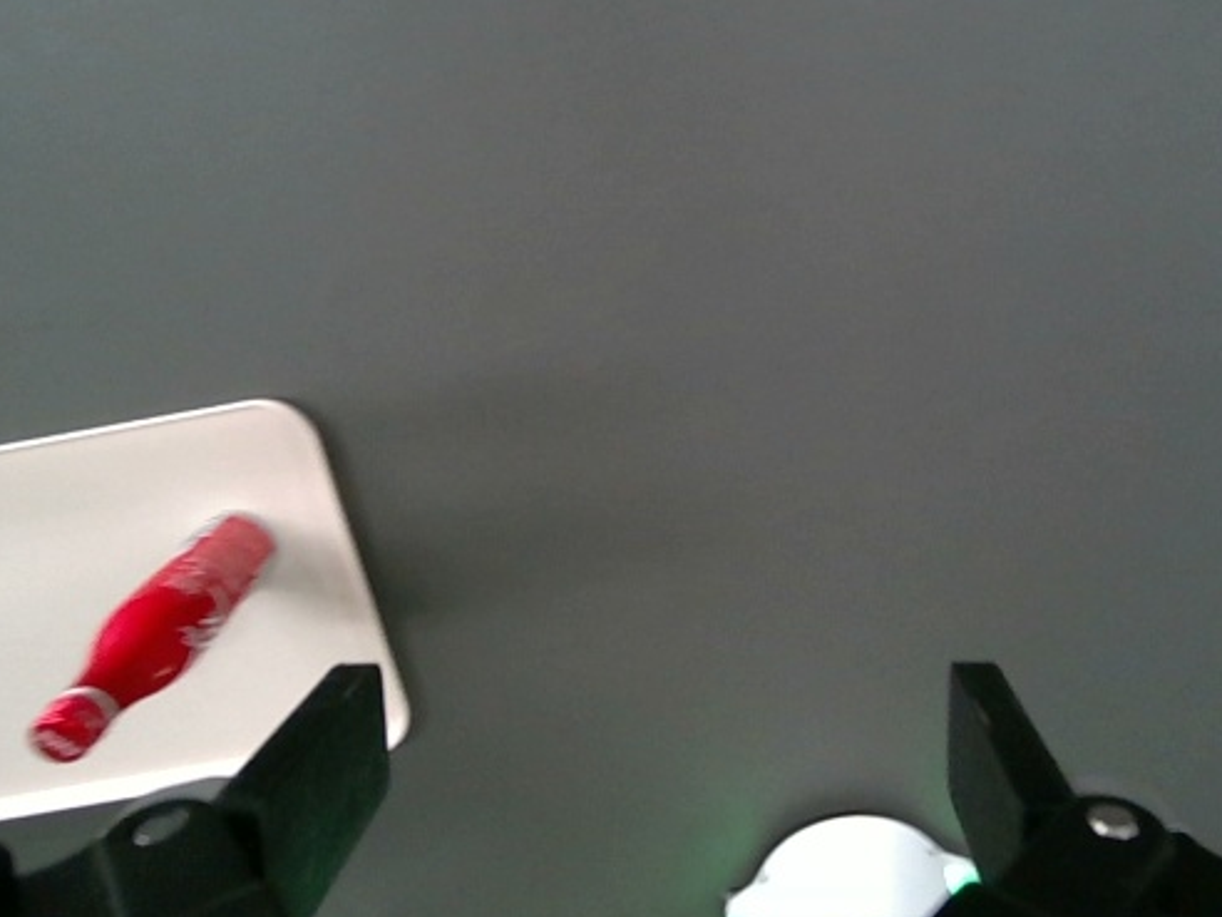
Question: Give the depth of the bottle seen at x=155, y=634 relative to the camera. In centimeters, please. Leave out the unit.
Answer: 48.2

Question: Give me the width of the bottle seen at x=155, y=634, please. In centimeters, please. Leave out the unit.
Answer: 4.6

